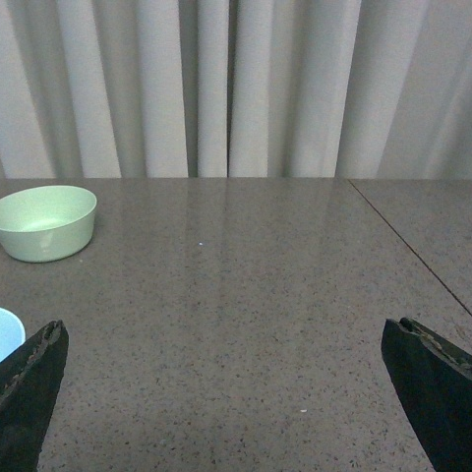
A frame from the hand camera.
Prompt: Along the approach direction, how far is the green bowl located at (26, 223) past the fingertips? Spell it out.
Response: three hundred forty-seven millimetres

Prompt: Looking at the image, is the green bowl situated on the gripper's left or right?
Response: left

